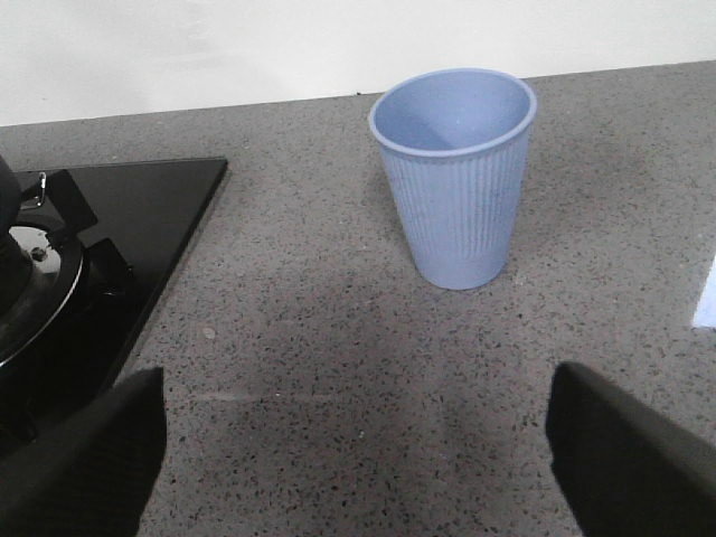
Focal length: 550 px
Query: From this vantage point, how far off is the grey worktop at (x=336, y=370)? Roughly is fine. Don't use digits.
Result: Thirty centimetres
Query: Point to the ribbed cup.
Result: (x=453, y=180)
